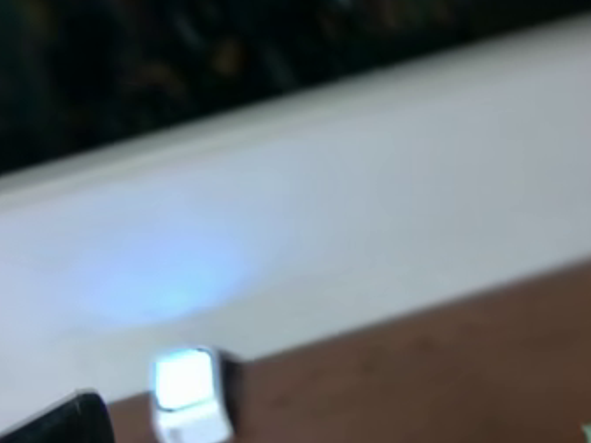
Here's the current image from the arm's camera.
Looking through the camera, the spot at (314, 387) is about 0.881 meters away.
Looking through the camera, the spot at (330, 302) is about 0.890 meters away.
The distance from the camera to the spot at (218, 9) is 0.777 meters.
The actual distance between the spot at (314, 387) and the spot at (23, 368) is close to 0.437 meters.
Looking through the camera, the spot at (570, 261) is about 0.875 meters away.
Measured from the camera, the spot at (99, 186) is 0.798 meters away.
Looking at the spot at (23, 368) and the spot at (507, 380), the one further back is the spot at (23, 368).
